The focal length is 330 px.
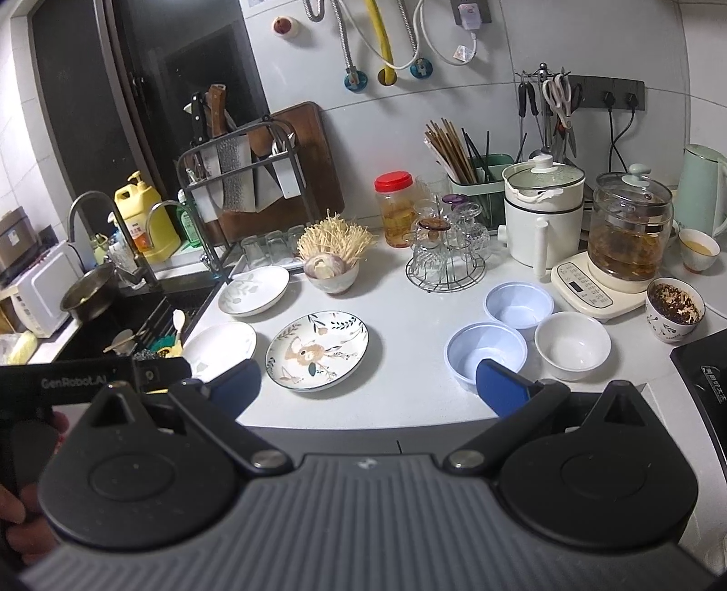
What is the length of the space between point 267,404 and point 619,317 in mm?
620

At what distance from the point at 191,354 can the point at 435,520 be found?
69.6cm

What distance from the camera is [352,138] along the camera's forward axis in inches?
31.02

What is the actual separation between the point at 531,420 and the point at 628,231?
51.9 centimetres

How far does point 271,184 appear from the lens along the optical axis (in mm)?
730

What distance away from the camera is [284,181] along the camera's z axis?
71.3 centimetres

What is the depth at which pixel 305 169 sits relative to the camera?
79.0cm

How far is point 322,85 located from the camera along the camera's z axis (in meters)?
0.715

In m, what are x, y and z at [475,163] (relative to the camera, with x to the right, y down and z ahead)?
(0.254, -0.274, 0.740)

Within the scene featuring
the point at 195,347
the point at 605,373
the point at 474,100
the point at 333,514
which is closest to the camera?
the point at 333,514

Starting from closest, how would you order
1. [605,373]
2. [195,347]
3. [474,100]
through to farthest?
[605,373]
[195,347]
[474,100]

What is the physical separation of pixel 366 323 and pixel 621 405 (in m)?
0.562

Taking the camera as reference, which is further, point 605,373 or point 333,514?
point 605,373

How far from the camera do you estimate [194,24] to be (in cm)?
70.4

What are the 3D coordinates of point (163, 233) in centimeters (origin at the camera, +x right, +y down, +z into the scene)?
(-72.8, -16.1, 103.3)

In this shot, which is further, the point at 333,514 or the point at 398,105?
the point at 398,105

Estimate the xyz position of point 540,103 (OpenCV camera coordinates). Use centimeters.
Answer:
(40.1, -40.7, 63.2)

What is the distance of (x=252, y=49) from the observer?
668 mm

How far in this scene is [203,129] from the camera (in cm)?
63.4

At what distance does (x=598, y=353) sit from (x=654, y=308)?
12.4 centimetres

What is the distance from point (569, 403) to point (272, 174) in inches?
29.37

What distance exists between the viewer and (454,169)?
708mm

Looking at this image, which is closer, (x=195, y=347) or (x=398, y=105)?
(x=195, y=347)
